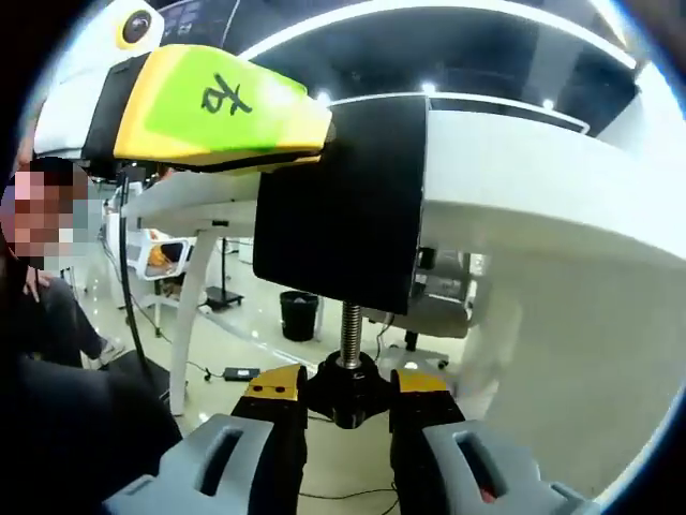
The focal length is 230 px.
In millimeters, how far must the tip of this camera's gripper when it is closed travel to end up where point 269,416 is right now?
78

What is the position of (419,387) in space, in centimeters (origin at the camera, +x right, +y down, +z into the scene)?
(2.8, 5.4, 8.0)

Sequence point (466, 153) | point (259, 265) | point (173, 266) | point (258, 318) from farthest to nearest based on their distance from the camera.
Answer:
point (258, 318), point (173, 266), point (259, 265), point (466, 153)

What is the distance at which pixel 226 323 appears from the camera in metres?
1.427

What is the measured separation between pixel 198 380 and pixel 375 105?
1185mm

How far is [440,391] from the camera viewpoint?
0.247ft

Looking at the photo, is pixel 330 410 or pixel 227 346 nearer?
pixel 330 410

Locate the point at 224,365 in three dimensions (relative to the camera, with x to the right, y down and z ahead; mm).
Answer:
(-668, 560, 947)

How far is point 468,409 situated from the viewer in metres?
0.590

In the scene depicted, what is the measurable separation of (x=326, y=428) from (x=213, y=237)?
2.529ft

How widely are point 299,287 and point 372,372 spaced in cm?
5.4

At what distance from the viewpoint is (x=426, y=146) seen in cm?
4.4

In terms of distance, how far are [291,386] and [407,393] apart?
4.8 cm

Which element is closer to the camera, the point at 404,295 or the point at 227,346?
the point at 404,295

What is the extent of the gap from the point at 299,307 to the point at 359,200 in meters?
1.412

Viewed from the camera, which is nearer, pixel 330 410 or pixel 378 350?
pixel 330 410

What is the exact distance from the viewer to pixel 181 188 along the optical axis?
0.105 m

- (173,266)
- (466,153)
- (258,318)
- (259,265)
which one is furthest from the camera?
(258,318)

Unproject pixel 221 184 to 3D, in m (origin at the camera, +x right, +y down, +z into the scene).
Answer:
(-0.056, -0.032, 0.082)

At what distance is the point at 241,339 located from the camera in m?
1.259

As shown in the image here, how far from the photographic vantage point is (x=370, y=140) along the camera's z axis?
0.160 feet

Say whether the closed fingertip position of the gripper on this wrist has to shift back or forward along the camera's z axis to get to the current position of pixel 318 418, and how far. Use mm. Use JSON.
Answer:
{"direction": "forward", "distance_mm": 597}

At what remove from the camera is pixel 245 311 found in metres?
1.720

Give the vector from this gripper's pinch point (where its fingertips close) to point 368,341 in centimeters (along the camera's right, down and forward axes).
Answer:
(9.5, 51.2, 133.3)

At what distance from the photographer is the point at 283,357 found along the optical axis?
3.781ft

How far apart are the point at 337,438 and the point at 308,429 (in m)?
0.113

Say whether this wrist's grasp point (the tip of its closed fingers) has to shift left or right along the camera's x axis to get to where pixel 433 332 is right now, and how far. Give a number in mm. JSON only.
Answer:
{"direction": "right", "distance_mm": 318}
